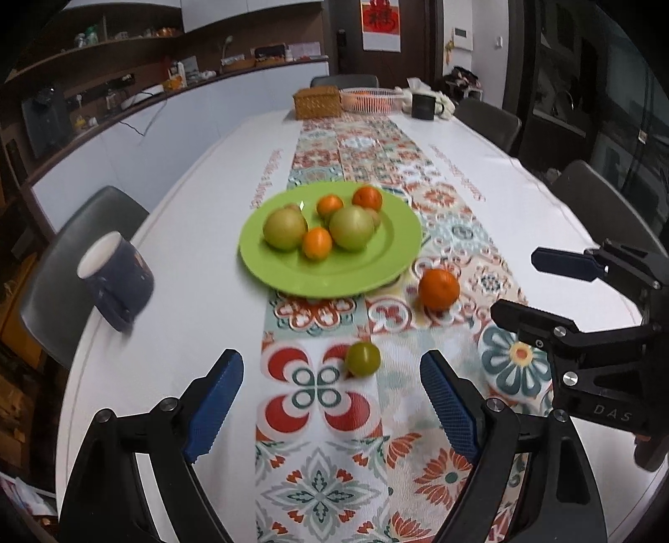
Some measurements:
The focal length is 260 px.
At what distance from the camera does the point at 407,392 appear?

19.0 centimetres

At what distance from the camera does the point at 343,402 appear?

18.9 centimetres

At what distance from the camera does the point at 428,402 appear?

18.2 centimetres

